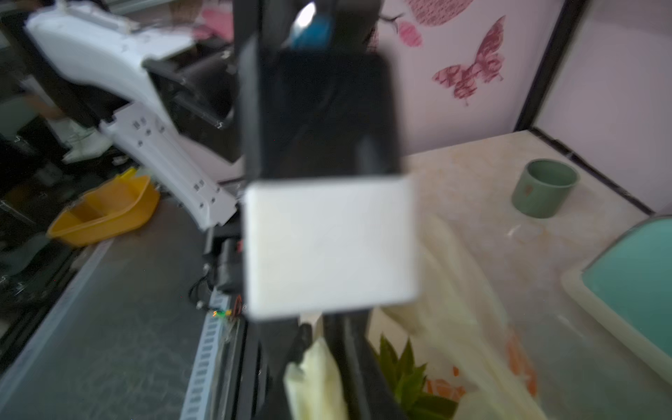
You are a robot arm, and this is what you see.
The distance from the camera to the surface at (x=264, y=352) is 39.7 cm.
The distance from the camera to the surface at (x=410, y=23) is 52.1 cm.
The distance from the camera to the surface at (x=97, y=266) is 60.4 cm.
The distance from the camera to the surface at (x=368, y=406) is 6.0 cm.
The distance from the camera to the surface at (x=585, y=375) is 30.1 cm.
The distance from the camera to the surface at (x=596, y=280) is 32.5 cm.
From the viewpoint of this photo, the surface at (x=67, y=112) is 29.0 cm away.
